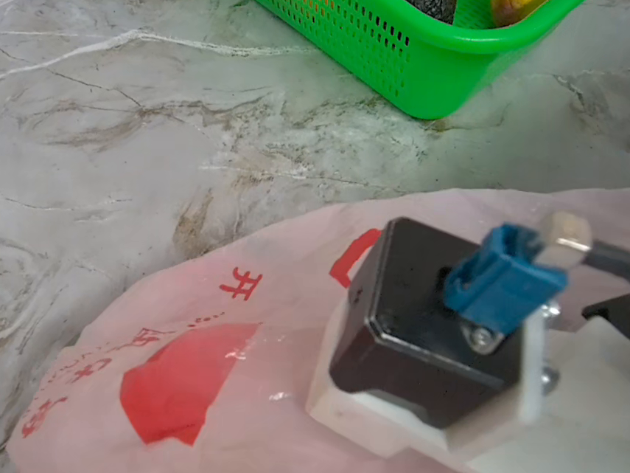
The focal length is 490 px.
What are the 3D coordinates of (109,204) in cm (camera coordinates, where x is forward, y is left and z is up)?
(38.1, 16.3, 2.4)

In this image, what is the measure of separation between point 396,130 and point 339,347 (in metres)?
0.365

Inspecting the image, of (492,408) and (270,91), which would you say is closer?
(492,408)

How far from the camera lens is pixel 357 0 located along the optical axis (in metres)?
0.424

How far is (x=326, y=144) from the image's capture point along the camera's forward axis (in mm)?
441

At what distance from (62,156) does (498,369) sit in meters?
0.395

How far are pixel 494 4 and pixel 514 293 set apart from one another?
0.467m

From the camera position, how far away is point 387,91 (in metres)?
0.459

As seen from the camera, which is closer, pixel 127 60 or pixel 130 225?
pixel 130 225

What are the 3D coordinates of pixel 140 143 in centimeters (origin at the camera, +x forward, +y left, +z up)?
(41.8, 14.9, 7.2)

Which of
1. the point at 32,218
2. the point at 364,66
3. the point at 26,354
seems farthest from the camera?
the point at 364,66

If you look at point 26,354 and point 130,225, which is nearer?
point 26,354

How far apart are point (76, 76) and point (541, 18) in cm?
37.0

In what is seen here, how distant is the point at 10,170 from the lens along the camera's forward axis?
38.6cm

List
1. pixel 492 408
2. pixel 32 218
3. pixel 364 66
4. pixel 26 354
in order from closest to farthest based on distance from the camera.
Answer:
1. pixel 492 408
2. pixel 26 354
3. pixel 32 218
4. pixel 364 66

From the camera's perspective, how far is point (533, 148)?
0.464 metres

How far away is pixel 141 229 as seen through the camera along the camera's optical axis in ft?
1.216

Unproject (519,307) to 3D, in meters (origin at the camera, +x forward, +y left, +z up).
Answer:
(0.109, -0.041, -0.015)

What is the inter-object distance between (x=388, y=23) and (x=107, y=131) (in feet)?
0.775

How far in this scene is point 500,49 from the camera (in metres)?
0.378

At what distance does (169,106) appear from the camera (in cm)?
44.6

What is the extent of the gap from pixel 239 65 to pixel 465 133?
8.17 inches

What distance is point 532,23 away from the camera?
386 mm
